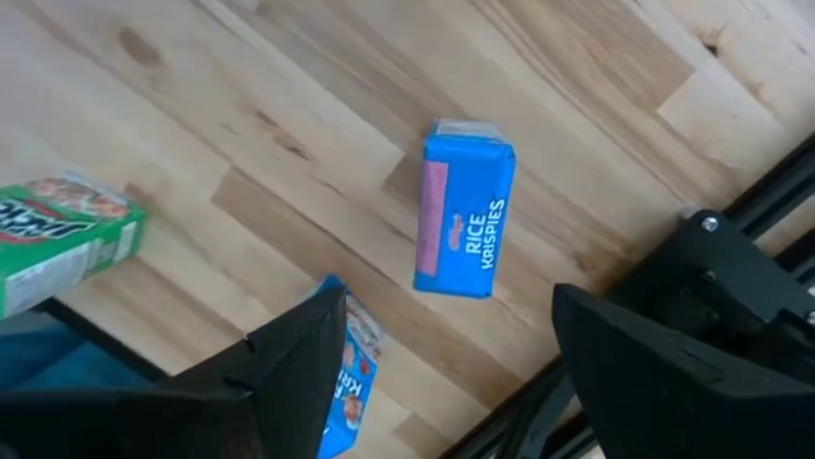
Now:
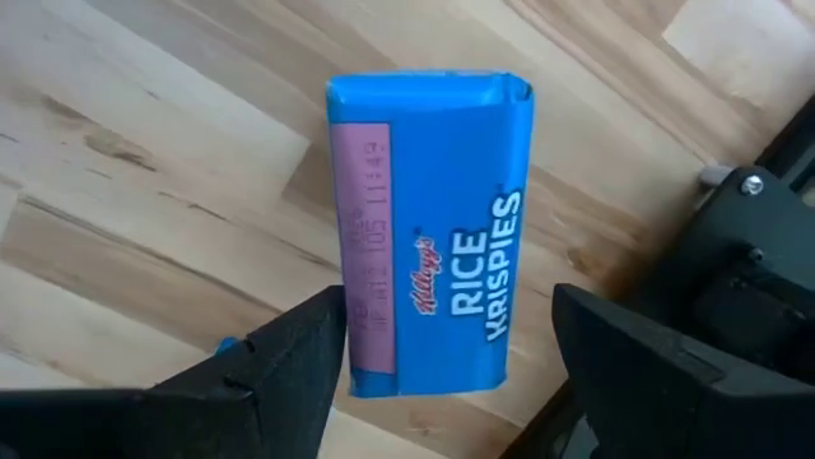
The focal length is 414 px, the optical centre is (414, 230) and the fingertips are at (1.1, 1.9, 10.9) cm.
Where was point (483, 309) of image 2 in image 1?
[480, 252]
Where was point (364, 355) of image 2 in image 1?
[423, 264]
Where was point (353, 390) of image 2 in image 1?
[414, 284]
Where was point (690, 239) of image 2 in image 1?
[661, 256]
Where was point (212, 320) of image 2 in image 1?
[322, 260]
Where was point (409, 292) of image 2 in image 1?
[447, 237]
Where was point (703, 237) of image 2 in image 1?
[670, 257]
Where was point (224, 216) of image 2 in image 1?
[344, 193]
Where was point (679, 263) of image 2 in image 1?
[650, 273]
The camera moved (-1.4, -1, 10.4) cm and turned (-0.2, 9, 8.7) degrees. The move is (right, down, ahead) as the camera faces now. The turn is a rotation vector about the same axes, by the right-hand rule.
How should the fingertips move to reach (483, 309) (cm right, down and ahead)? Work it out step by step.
Match in image 1: (480, 252)
Lens distortion: small
Corrected for the turn = (480, 252) rotated by (0.2, -9, -8.7) degrees = (417, 245)
Disparity in x = 417 - 483 = -66 px
Pixels from centre = 417 - 414 = 3 px
Depth = (focal length × move right - pixels from centre × move ahead) / disparity = (414 × (-1.4) - 3 × 10.4) / (-66) = (-579.6 - 31.2) / (-66) = -610.8 / (-66) = 9.3 cm
Right of the camera = (x - centre x) × depth / focal length = (483 - 414) × 9.3 / 414 = 1.6 cm
Down from the camera = (y - centre y) × depth / focal length = (309 - 230) × 9.3 / 414 = 1.8 cm
Offset = (right, down, depth) - fingertips = (1.6, 1.8, 9.3) - (1.1, 1.9, 10.9) = (0.5, -0.1, -1.6) cm
Between the fingers? yes
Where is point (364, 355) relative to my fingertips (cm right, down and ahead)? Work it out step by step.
Match in image 1: (423, 264)
Lens distortion: small
Corrected for the turn = (423, 264) rotated by (0.2, -9, -8.7) degrees = (363, 266)
Disparity in y = 266 - 355 = -89 px
Pixels from centre = 266 - 230 = 36 px
Depth = (focal length × move down - pixels from centre × move ahead) / disparity = (414 × (-1) - 36 × 10.4) / (-89) = (-414 - 374.4) / (-89) = -788.4 / (-89) = 8.9 cm
Right of the camera = (x - centre x) × depth / focal length = (364 - 414) × 8.9 / 414 = -1.1 cm
Down from the camera = (y - centre y) × depth / focal length = (355 - 230) × 8.9 / 414 = 2.7 cm
Offset = (right, down, depth) - fingertips = (-1.1, 2.7, 8.9) - (1.1, 1.9, 10.9) = (-2.2, 0.8, -2.0) cm
Between the fingers? maybe
